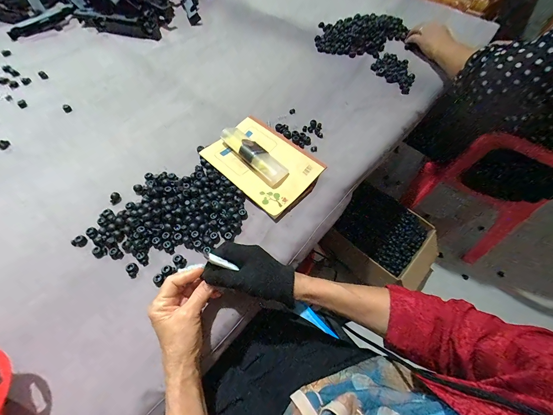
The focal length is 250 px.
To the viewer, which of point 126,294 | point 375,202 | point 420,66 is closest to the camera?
point 126,294

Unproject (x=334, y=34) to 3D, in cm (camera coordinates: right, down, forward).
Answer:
(16.8, -50.3, 73.6)

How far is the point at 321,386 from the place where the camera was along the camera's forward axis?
0.324 metres

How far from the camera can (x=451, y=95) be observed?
57.1 centimetres

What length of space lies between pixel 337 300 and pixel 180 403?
214 mm

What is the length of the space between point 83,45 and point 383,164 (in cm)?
102.2

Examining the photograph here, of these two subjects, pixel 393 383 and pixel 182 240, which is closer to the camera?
pixel 393 383

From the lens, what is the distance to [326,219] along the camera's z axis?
45.1 cm

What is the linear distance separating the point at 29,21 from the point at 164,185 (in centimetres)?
85.0

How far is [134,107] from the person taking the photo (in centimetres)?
61.2

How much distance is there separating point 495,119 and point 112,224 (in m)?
0.848

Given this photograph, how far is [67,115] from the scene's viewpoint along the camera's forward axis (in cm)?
59.0

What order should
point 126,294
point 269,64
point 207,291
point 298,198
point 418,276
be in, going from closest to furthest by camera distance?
point 207,291
point 126,294
point 298,198
point 269,64
point 418,276

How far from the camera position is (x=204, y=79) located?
58.4 cm

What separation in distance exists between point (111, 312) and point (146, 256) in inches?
3.39

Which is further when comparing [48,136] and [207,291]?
[48,136]

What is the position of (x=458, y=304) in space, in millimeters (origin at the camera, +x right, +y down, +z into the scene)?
(239, 127, 332)

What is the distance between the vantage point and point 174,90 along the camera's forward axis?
23.75 inches

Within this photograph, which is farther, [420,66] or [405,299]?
[420,66]

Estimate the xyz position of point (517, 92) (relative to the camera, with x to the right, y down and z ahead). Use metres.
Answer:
(0.473, -0.225, 0.496)

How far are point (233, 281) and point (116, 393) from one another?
19.0 centimetres

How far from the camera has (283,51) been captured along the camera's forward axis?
0.704m

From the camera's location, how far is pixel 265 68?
748mm
